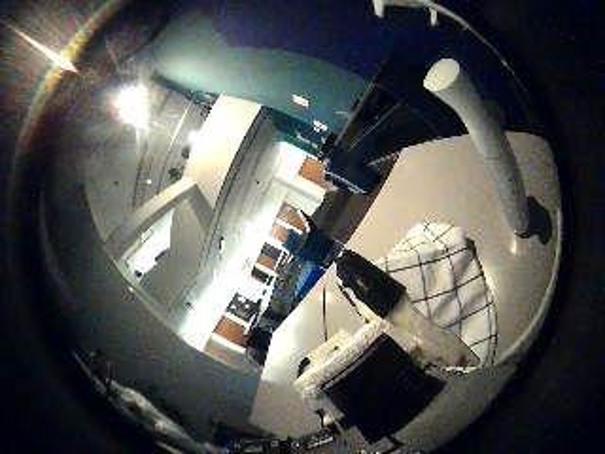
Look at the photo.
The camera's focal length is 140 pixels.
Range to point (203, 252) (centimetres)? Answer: about 347.6 centimetres
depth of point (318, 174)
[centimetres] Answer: about 550.9 centimetres
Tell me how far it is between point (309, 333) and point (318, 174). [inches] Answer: about 219.2 inches
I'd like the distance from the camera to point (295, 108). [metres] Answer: about 2.395 metres
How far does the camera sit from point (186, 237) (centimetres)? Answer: about 337.8 centimetres
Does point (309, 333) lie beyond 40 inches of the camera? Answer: no
